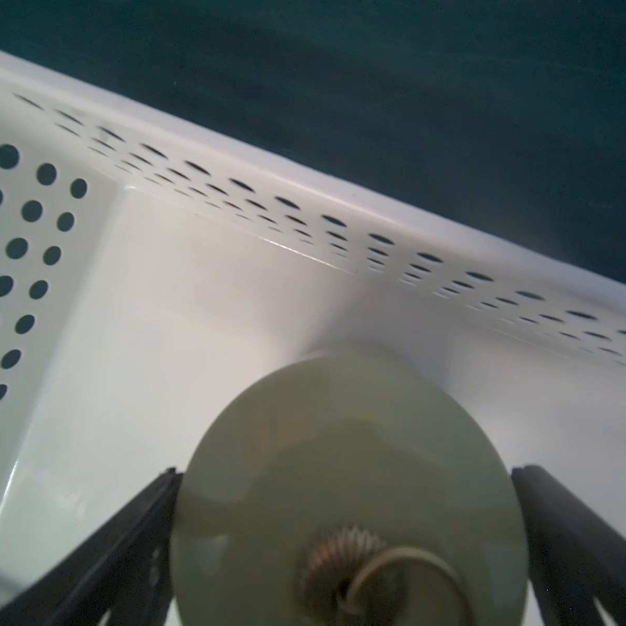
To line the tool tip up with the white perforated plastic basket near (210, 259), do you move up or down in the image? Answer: up
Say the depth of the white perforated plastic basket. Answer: about 16.9 centimeters
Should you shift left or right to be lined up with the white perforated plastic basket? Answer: left
